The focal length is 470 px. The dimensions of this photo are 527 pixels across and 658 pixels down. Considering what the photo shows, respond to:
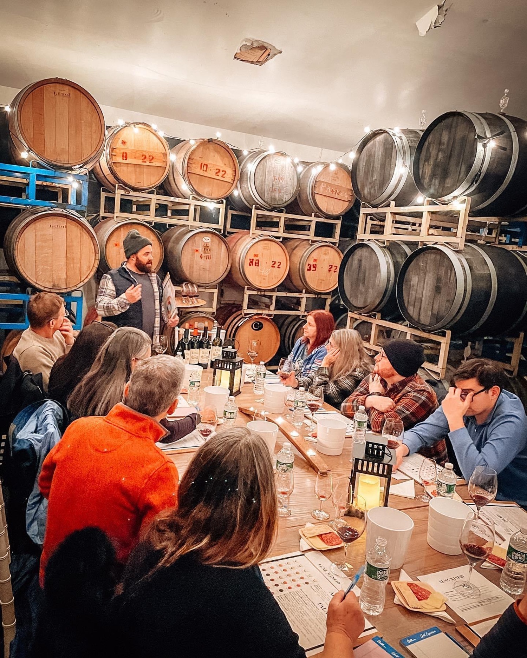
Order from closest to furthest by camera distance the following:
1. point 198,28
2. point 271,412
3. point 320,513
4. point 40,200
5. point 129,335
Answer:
point 320,513 < point 129,335 < point 271,412 < point 198,28 < point 40,200

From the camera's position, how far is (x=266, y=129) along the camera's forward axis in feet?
21.6

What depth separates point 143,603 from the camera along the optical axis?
1.10 m

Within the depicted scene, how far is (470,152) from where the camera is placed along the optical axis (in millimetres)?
3916

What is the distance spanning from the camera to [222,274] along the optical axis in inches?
239

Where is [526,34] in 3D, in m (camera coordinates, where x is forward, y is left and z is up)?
(3.59, -2.00, 2.24)

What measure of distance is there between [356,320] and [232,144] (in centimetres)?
324

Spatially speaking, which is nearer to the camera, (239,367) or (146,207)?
(239,367)

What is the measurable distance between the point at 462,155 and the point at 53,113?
3516mm

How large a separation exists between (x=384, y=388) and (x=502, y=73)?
3171 millimetres

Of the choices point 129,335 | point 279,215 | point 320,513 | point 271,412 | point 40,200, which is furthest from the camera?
point 279,215

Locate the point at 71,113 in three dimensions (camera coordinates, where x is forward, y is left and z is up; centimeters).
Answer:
(413, 169, 189)

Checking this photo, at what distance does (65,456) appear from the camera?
1650 millimetres

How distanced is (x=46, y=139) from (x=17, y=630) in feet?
12.2

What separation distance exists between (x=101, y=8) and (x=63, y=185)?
154 cm

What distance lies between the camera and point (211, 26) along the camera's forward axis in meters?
3.84

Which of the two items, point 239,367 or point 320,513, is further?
point 239,367

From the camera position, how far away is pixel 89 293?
20.4ft

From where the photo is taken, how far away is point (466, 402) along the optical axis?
262 cm

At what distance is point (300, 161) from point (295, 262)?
170cm

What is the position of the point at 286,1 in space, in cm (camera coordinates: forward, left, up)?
(339, -16, 236)

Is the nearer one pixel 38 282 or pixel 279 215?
pixel 38 282

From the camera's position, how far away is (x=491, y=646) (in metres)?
1.13
